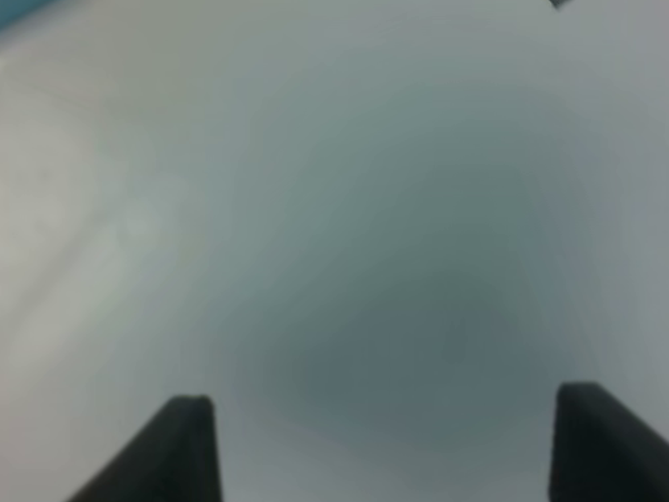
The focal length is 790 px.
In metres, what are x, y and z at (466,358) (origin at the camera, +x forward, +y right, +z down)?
(0.277, 0.046, 0.037)

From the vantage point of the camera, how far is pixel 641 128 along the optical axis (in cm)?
28.4

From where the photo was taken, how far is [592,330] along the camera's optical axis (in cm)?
28.4

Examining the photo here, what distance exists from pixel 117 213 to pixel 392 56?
0.342 feet

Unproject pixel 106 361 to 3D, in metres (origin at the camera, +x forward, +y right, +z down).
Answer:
(0.256, -0.072, 0.035)

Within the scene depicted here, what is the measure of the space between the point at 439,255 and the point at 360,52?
7.4 cm

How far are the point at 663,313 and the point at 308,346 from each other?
0.13 m

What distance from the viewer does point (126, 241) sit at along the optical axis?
0.26m

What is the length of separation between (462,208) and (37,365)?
14.7 centimetres

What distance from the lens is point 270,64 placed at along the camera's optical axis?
26.0cm

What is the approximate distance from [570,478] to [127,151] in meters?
0.18

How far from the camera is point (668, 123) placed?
0.29 meters

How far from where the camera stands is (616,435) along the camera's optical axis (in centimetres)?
9.9

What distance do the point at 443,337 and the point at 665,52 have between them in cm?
13.0

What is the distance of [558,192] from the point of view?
28.0cm

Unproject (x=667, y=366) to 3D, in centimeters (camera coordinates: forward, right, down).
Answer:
(29.0, 12.0, 4.2)

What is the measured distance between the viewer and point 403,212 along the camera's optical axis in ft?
0.89

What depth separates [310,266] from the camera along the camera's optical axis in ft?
0.87
